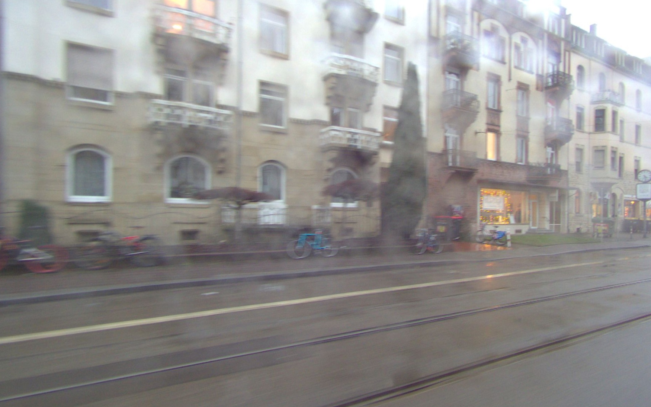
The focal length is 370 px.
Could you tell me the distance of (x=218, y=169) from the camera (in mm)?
15766

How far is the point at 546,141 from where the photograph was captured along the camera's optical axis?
3056 centimetres

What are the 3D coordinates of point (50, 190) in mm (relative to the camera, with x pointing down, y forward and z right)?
(-437, 13347, -9938)

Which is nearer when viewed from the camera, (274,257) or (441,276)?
(441,276)

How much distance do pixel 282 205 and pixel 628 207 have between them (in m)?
39.8

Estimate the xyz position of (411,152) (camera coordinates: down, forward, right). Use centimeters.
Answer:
(-195, 1459, 341)

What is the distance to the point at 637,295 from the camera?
691 cm

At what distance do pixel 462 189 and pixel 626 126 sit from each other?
2547cm

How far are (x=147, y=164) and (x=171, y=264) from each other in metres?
6.68

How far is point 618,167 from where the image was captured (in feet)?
118

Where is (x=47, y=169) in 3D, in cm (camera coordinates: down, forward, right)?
(-116, 1333, -1000)

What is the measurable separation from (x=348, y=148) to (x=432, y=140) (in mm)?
7283

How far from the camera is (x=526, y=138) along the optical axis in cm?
2799

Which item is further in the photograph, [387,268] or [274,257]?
[274,257]

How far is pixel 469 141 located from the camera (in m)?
24.7

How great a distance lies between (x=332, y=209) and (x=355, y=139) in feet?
11.7

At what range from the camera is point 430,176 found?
22842mm

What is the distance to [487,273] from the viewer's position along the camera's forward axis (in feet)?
31.2

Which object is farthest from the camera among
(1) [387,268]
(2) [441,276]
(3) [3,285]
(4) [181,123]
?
(4) [181,123]

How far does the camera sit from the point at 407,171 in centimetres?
1454

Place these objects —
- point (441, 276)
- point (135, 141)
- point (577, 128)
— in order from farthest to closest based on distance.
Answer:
point (577, 128)
point (135, 141)
point (441, 276)

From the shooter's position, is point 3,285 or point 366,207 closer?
point 3,285

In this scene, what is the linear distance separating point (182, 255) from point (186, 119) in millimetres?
6603
